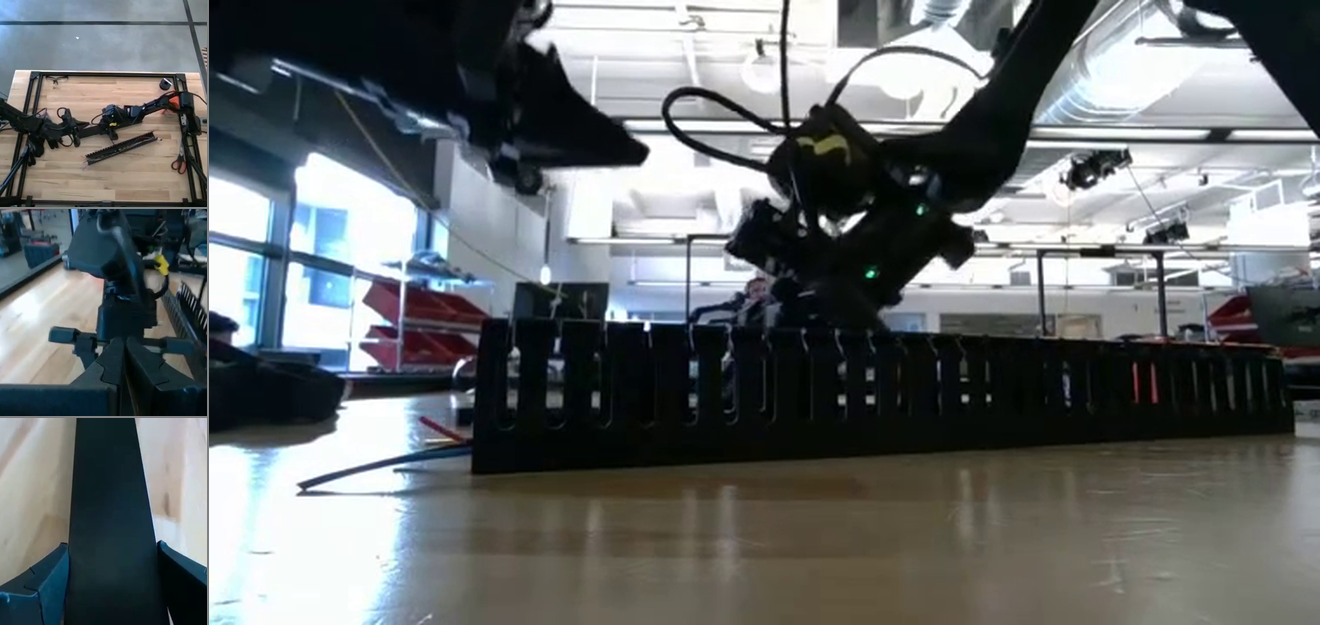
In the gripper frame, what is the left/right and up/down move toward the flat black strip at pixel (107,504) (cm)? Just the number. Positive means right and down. (0, -3)
